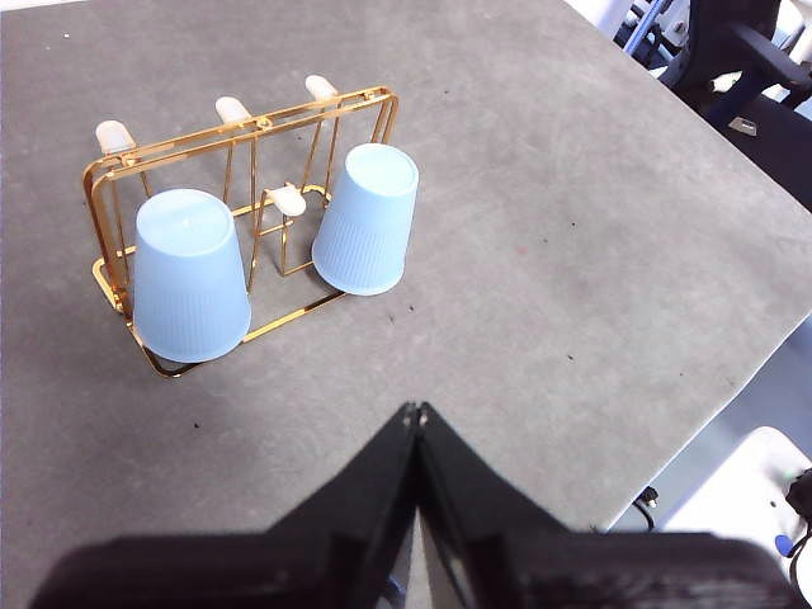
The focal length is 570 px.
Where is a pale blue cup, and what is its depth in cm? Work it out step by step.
Location: (362, 240)
Edge pixels: (352, 292), (377, 144)
Size in pixels = √((377 - 352)² + (292 - 144)²) = 150 px
Real size ≈ 12.7 cm
Distance = focal length · real size / size in pixels = 570 · 12.7 / 150 = 48.3 cm
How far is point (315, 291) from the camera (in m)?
0.538
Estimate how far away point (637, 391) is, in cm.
56.7
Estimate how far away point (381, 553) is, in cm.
8.5
